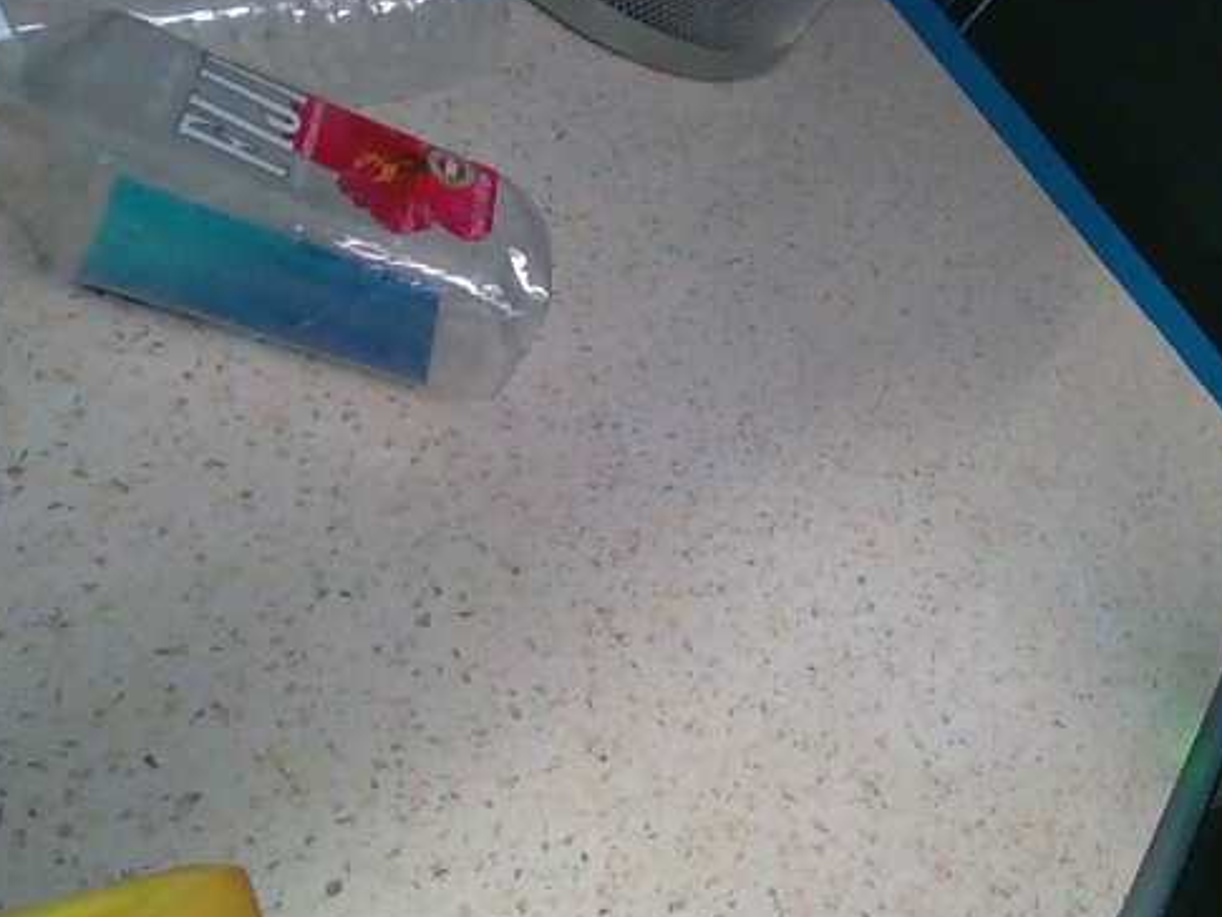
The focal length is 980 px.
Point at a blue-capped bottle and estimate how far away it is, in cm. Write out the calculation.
Location: (165, 175)
Endpoints: (175, 309), (272, 79)
Size in pixels = sqrt((272 - 175)^2 + (309 - 79)^2) = 250 px
Actual size: about 6.2 cm
Distance = focal length * actual size / size in pixels = 980 * 6.2 / 250 = 24.3 cm
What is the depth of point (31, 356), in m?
0.235
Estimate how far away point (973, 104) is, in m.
0.588
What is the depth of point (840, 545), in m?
0.356
